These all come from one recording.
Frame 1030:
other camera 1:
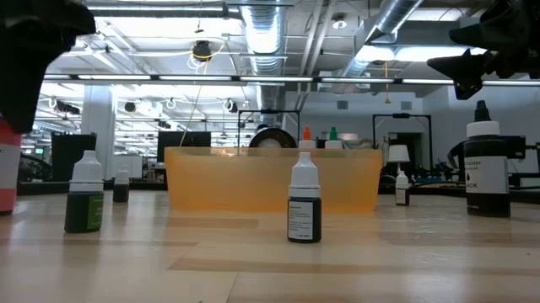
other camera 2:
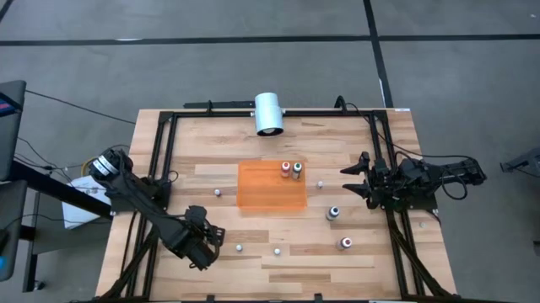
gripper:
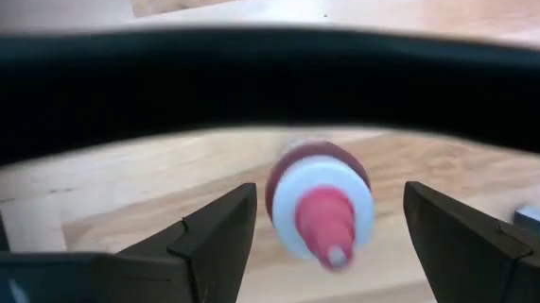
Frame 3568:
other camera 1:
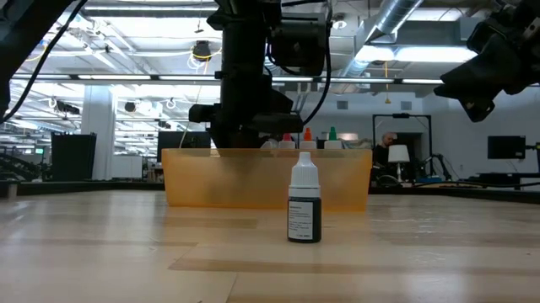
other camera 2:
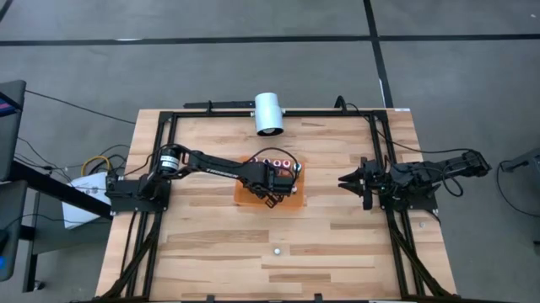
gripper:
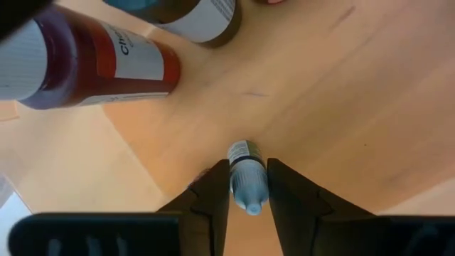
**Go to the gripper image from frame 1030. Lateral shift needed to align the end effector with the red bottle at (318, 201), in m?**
left: 0.006

